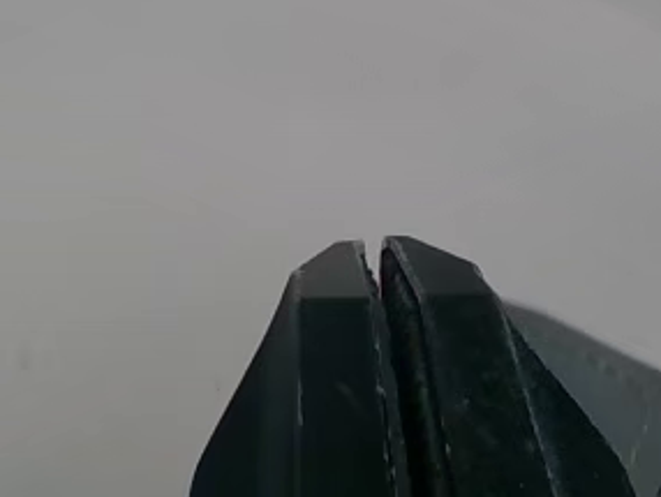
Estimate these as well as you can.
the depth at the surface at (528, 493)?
63 millimetres
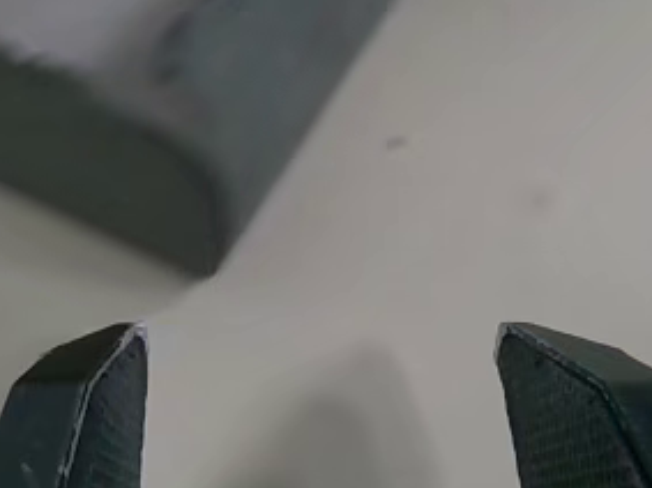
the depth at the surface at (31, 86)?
113 millimetres
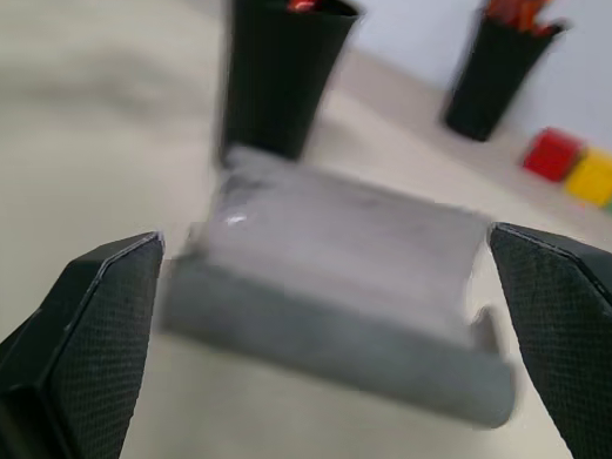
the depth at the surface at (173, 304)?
190 millimetres
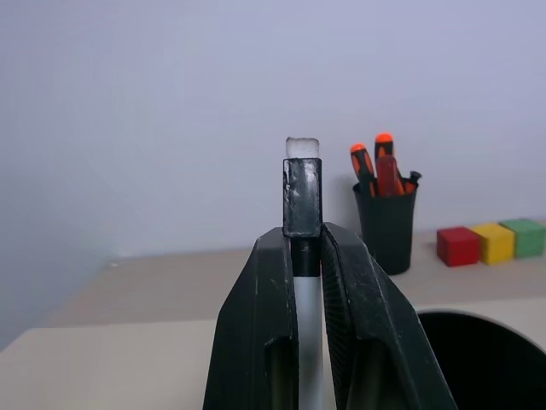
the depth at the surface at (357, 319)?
61 millimetres
